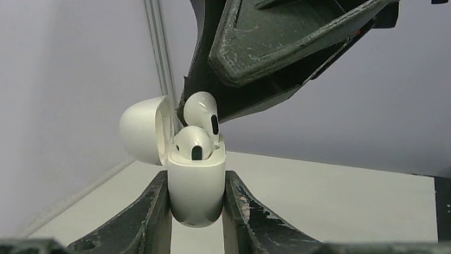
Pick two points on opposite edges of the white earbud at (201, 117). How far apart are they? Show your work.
True size ≈ 1.2 cm
Edges: (184, 119), (217, 116)
Size in the image = √((217 - 184)² + (119 - 116)²) = 33 px
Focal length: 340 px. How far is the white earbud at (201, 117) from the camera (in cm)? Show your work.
Depth = focal length × true size / size in the image = 340 × 1.2 / 33 = 12.4 cm
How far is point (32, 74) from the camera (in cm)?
66.4
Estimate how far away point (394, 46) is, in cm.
69.4
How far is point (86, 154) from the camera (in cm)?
80.1
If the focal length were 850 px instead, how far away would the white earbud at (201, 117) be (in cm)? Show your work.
Depth = focal length × true size / size in the image = 850 × 1.2 / 33 = 30.9 cm
